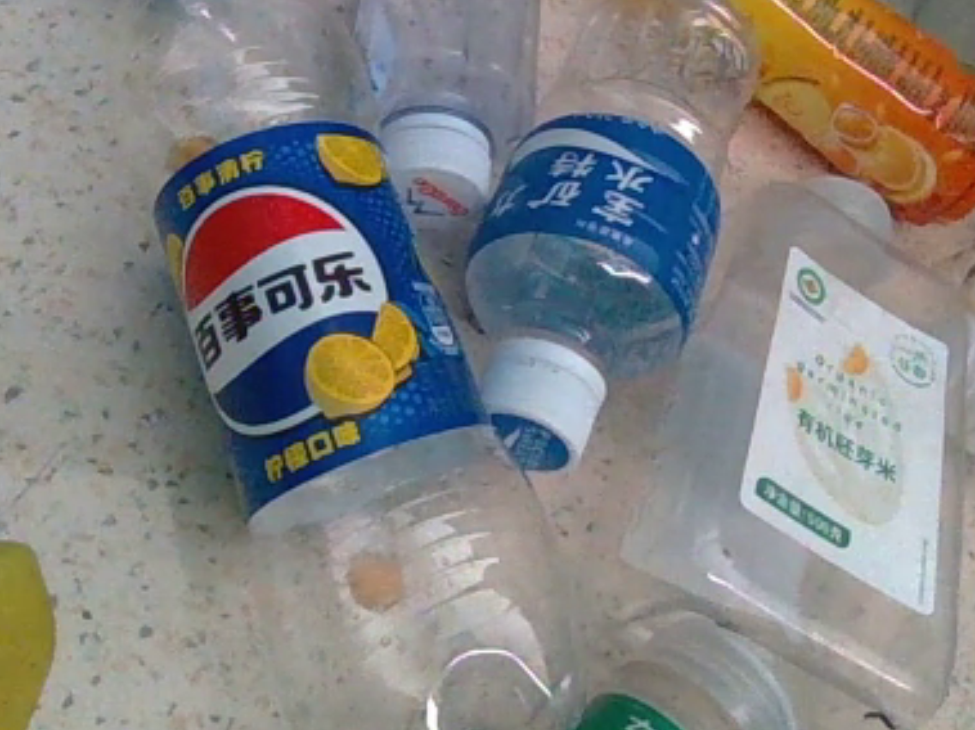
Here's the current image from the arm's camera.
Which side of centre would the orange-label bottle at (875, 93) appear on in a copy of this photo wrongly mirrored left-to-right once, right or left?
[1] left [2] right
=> 1
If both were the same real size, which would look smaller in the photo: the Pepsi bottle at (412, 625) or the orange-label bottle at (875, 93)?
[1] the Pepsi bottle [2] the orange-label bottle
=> 2
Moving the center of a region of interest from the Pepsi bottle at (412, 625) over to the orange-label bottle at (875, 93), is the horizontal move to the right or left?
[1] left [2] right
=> 2
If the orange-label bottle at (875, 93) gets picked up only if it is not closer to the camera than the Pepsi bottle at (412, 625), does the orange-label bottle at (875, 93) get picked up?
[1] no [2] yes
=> 2
